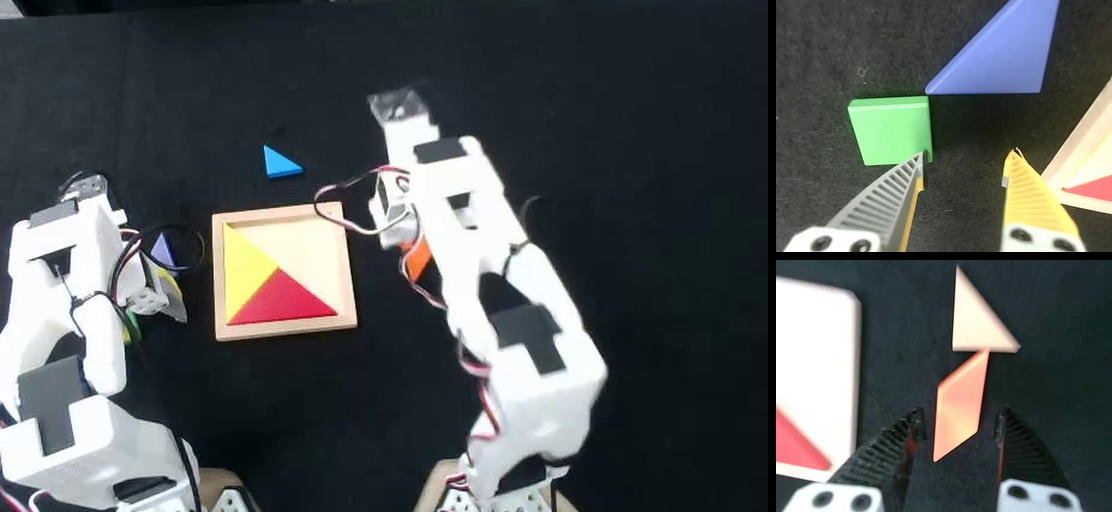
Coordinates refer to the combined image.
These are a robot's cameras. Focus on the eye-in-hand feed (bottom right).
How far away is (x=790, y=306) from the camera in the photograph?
0.438ft

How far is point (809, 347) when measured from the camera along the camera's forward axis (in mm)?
141

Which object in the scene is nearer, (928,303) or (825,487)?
(825,487)

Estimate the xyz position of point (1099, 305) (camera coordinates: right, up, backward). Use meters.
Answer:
(0.086, 0.042, -0.130)

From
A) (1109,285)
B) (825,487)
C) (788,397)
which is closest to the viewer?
(825,487)

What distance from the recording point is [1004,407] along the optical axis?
0.122 m

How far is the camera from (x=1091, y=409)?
15.0 centimetres

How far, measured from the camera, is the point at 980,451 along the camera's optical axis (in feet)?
0.530

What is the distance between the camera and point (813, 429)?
15.9 centimetres

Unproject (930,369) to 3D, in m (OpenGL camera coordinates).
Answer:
(-0.006, 0.008, -0.144)

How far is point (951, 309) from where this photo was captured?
0.133 m

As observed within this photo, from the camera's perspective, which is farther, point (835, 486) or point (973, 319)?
point (973, 319)

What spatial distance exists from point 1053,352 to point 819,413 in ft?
0.490

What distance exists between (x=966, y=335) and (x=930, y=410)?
5.3cm

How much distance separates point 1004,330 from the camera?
0.444 ft

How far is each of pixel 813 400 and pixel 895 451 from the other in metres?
0.085

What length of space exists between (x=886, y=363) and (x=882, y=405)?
2.7cm
